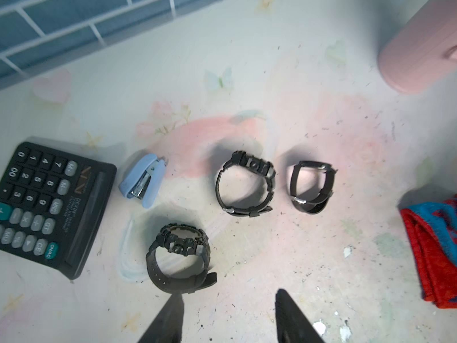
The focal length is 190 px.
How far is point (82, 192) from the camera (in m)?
0.217
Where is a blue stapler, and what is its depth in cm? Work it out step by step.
Pixel: (143, 181)
Endpoints: (130, 170), (159, 186)
Apparent size = sqrt((159 - 130)**2 + (186 - 170)**2) = 33 px
Real size ~ 3.8 cm
Distance from the camera = focal length * real size / apparent size = 190 * 3.8 / 33 = 21.9 cm
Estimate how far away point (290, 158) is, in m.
0.270
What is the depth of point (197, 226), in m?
0.244
